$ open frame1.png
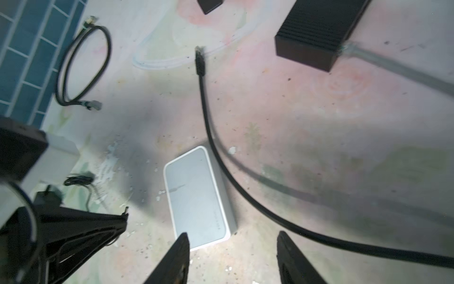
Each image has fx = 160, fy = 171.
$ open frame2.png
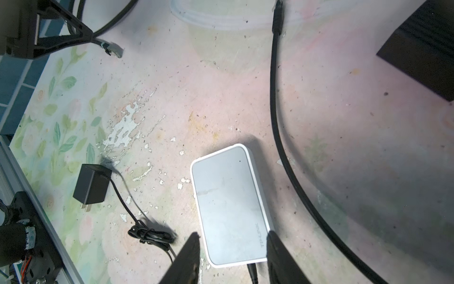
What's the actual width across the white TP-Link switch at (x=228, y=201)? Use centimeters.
I'd say 7.1 centimeters.
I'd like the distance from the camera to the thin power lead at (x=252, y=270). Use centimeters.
Maybe 15.3 centimeters.
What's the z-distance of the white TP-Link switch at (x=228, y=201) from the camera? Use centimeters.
16.0 centimeters or so.
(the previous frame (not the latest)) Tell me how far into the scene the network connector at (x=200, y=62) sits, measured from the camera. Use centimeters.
It's 24.1 centimeters away.
